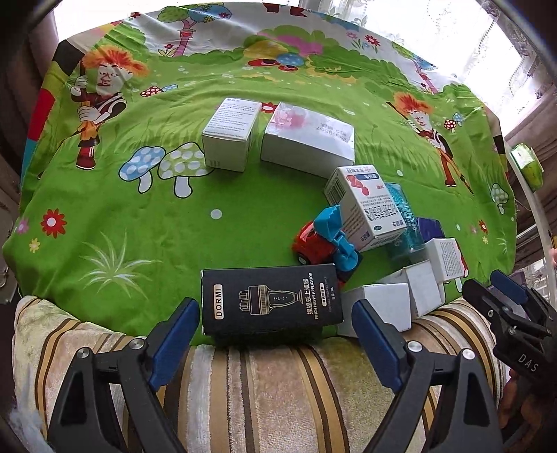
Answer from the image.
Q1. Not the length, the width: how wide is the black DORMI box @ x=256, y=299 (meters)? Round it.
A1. Approx. 0.04 meters.

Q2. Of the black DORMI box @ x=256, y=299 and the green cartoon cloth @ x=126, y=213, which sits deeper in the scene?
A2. The green cartoon cloth.

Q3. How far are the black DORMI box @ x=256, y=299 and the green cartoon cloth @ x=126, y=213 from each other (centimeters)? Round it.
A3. Approx. 14 centimeters.

